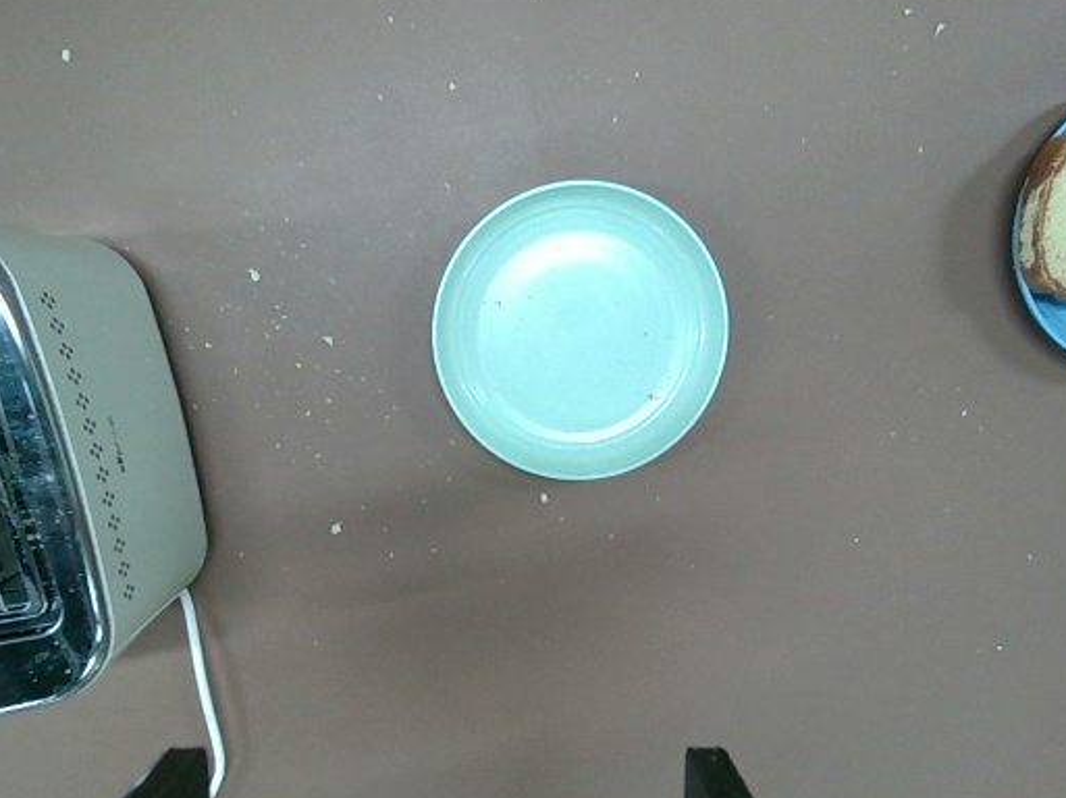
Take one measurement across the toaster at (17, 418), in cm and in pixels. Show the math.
Real size ≈ 24.6 cm
Edges: (17, 231), (17, 709)
Apparent size = 709 − 231 = 478 px
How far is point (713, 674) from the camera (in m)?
0.620
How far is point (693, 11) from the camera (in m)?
0.525
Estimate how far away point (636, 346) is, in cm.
56.2
